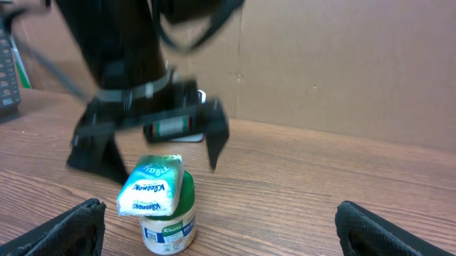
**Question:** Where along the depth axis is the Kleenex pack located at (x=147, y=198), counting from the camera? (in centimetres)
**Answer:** About 21.0 centimetres.

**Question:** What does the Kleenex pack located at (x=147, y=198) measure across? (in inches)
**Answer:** About 2.1 inches.

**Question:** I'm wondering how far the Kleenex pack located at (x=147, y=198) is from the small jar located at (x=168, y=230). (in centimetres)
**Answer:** About 6.3 centimetres.

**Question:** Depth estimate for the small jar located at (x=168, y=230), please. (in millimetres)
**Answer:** About 250 millimetres.

